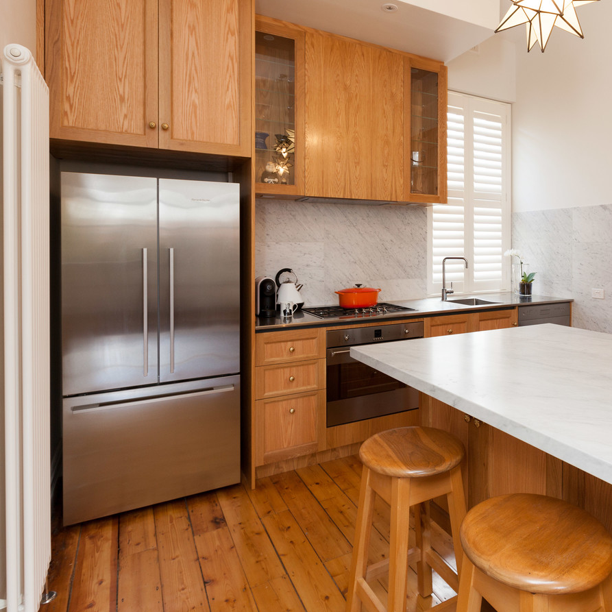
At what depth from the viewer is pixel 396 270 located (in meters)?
3.55

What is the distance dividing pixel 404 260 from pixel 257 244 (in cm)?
135

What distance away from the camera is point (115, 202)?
1921 millimetres

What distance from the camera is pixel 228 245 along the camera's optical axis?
2201 mm

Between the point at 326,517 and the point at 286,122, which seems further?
the point at 286,122

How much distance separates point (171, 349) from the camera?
6.86ft

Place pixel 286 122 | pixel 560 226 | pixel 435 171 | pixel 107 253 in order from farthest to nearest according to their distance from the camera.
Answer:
pixel 560 226
pixel 435 171
pixel 286 122
pixel 107 253

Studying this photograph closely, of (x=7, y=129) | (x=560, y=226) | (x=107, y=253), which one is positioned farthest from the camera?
(x=560, y=226)

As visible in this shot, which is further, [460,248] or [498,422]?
[460,248]

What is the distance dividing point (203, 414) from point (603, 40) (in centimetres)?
421

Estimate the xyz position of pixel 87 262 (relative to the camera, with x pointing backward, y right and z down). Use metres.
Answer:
(-1.89, -1.02, -0.20)

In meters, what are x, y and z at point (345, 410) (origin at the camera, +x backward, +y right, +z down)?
(-2.67, 0.26, 0.68)

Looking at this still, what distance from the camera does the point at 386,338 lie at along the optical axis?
2.74 m

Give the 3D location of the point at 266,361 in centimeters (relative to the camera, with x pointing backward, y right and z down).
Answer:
(-239, -23, 32)

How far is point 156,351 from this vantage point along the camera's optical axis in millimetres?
2059

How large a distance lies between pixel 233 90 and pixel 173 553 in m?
2.32

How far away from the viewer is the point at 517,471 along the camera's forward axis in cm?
132

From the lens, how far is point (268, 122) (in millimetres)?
2576

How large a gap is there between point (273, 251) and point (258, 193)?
1.79ft

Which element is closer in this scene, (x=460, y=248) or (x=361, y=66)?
(x=361, y=66)

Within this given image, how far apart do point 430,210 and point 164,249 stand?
2.50 m

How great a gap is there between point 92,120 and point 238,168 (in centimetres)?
86

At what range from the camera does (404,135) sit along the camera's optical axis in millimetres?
2999
